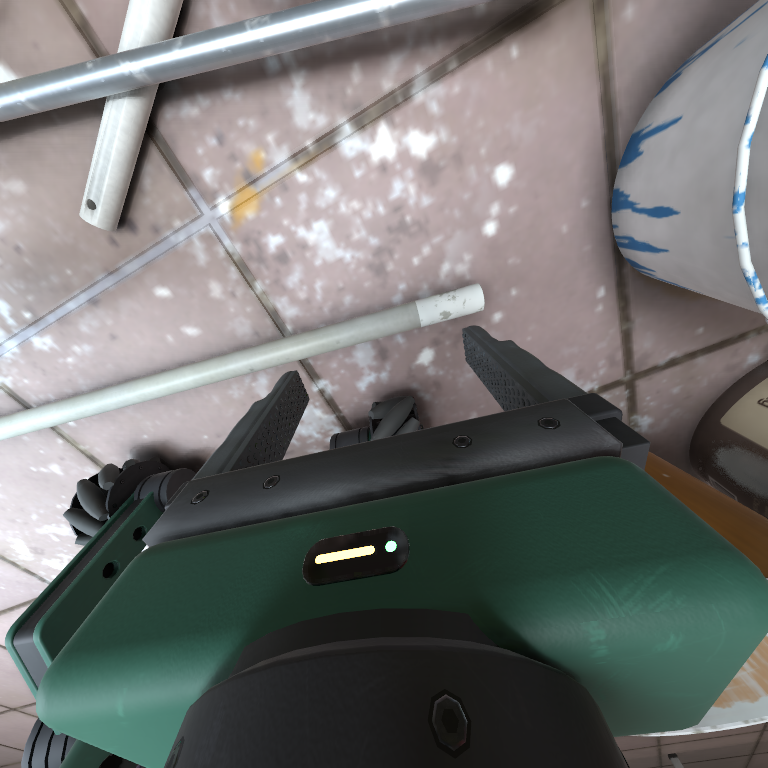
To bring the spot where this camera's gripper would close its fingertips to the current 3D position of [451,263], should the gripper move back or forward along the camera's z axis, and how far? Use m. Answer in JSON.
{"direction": "forward", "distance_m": 0.137}

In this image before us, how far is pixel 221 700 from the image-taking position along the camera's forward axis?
3.2 centimetres

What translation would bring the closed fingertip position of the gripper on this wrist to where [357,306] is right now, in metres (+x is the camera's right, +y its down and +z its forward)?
(-0.031, -0.084, 0.157)

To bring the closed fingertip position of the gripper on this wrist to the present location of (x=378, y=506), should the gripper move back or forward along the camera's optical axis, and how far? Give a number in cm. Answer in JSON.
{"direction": "back", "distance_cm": 12.9}

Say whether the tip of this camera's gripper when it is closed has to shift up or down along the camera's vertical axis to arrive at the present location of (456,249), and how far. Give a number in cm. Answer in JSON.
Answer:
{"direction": "up", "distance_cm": 14.2}

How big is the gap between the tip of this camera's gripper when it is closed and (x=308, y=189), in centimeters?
23.0

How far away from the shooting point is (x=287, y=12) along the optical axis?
7.84 inches

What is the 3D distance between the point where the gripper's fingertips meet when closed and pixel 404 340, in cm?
18.6

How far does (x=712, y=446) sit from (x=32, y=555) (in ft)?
4.029

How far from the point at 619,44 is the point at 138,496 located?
0.718 meters

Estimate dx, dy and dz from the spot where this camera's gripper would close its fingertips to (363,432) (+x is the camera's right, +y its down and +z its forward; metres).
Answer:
(-0.025, 0.075, 0.169)

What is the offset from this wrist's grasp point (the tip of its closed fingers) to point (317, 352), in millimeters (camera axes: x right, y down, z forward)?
(-80, -26, 153)

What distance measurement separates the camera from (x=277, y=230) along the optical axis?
304mm

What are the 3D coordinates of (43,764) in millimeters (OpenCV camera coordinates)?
(-316, 354, 256)

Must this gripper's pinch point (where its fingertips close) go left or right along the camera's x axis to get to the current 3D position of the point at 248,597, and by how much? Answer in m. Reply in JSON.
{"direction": "left", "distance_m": 0.021}

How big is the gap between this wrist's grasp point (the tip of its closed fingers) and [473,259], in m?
0.217

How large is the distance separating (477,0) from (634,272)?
30.3 cm

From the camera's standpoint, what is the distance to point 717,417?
15.93 inches

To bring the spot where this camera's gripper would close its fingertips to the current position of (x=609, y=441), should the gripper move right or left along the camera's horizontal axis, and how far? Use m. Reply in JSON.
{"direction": "right", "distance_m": 0.048}

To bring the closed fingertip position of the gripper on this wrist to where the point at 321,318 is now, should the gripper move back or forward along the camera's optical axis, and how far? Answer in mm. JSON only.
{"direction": "forward", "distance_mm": 163}
